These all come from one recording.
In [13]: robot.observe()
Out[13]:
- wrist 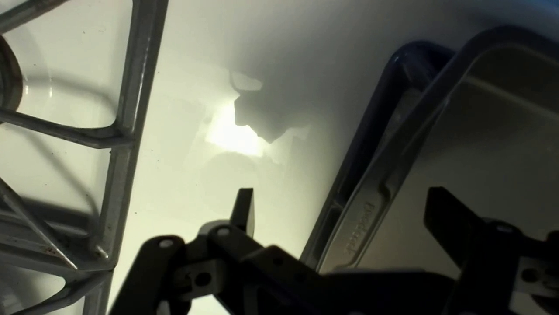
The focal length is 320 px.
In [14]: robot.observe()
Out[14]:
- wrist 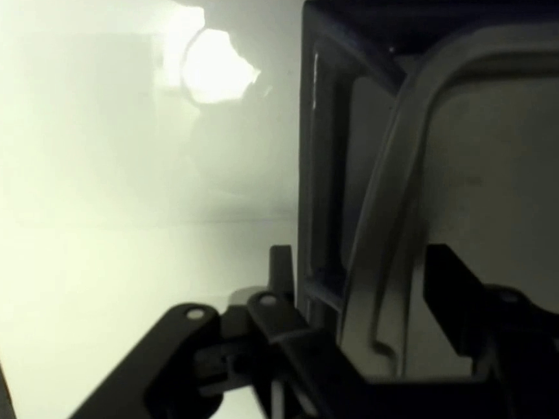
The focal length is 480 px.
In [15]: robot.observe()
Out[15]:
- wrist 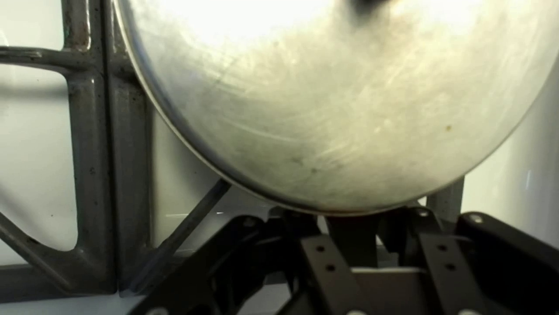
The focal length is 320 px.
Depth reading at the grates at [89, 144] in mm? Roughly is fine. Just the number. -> 172
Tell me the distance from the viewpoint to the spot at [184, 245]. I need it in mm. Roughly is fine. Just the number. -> 212
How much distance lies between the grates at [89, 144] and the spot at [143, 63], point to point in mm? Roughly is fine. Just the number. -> 106
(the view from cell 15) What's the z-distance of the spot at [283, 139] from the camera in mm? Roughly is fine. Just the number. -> 99
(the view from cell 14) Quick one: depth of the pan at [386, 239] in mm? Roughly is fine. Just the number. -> 140
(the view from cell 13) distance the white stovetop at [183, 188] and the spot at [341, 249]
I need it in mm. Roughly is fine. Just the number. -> 126
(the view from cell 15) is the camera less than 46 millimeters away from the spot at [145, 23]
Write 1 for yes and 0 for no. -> 0
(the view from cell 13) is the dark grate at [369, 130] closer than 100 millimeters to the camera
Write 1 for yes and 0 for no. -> 0
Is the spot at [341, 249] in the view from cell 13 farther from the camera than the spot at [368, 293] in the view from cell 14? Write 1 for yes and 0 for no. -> 1
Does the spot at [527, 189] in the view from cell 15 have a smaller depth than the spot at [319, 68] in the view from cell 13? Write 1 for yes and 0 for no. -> 0
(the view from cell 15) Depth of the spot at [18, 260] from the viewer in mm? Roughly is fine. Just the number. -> 191
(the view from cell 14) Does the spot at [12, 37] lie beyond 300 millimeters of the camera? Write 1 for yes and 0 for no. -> 0
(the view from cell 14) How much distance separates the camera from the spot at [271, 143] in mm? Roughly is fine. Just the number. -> 194
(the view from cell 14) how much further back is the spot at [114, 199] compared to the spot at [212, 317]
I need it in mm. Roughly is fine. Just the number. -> 84
